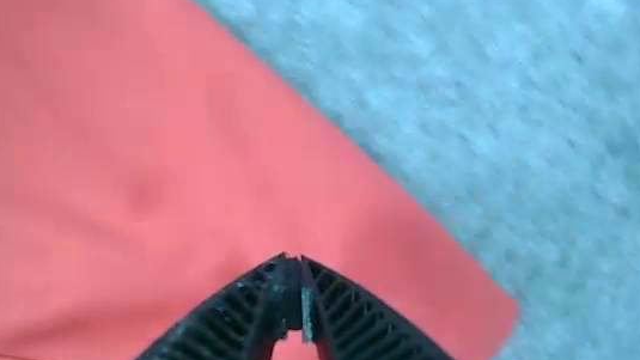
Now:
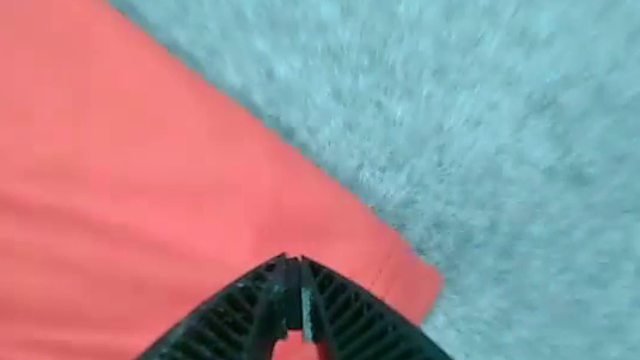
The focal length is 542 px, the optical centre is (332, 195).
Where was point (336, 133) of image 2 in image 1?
[421, 163]
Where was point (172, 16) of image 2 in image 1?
[278, 45]
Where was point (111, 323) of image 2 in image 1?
hidden
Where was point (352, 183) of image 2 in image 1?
[432, 211]
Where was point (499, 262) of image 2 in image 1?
[568, 296]
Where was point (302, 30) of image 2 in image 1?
[396, 64]
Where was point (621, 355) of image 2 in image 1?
out of view
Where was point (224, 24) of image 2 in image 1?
[324, 55]
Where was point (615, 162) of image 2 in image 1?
out of view
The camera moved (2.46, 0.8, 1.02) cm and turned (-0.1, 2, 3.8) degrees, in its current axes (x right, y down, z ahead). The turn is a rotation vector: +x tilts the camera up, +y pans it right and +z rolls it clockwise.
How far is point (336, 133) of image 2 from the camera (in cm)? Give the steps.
Match in image 1: (421, 163)
Lens distortion: small
Corrected for the turn = (421, 163) rotated by (0.1, -2, -3.8) degrees = (399, 157)
Shift in x = 399 - 336 = 63 px
Pixels from centre = 399 - 332 = 67 px
Depth = (focal length * move right - pixels from centre * move ahead) / shift = (542 * 2.46 - 67 * 1.02) / 63 = (1333.32 - 68.34) / 63 = 1264.98 / 63 = 20.1 cm
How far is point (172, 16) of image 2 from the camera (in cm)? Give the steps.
Match in image 1: (278, 45)
Lens distortion: small
Corrected for the turn = (278, 45) rotated by (0.1, -2, -3.8) degrees = (249, 48)
Shift in x = 249 - 172 = 77 px
Pixels from centre = 249 - 332 = -83 px
Depth = (focal length * move right - pixels from centre * move ahead) / shift = (542 * 2.46 - (-83) * 1.02) / 77 = (1333.32 - (-84.66)) / 77 = 1417.98 / 77 = 18.4 cm
